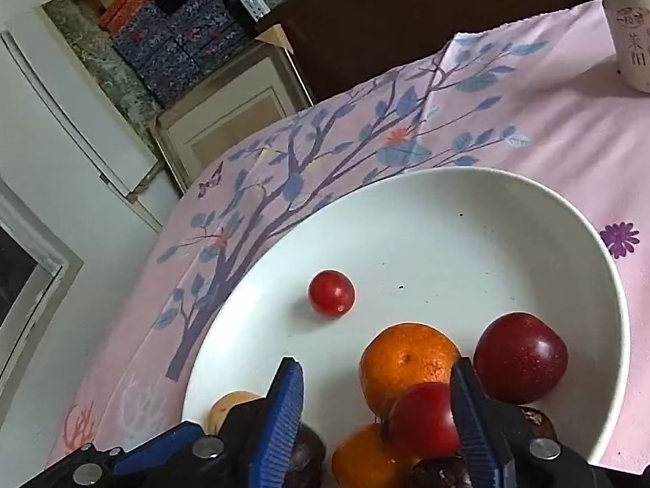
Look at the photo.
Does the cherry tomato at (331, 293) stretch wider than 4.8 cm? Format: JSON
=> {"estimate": false}
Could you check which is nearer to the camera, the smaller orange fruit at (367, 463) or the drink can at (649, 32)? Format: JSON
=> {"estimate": "smaller orange fruit"}
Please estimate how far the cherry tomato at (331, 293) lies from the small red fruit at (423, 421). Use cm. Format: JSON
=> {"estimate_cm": 12.7}
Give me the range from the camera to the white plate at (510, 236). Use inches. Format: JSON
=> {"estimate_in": 9.0}
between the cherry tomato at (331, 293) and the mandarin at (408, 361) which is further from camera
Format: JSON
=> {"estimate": "cherry tomato"}
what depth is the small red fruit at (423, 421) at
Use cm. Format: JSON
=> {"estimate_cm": 13.6}
